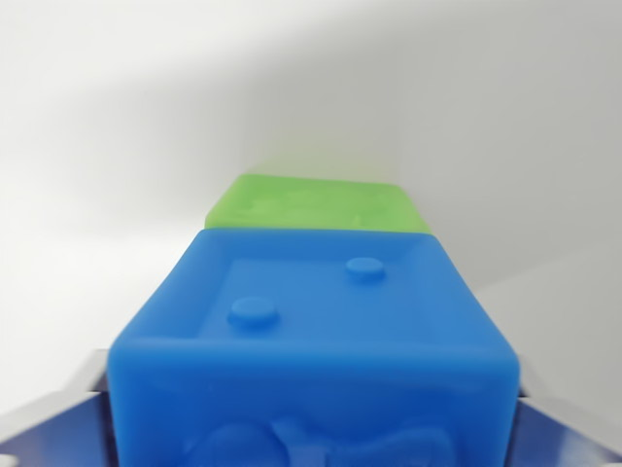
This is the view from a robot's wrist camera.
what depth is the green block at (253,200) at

5.2 inches

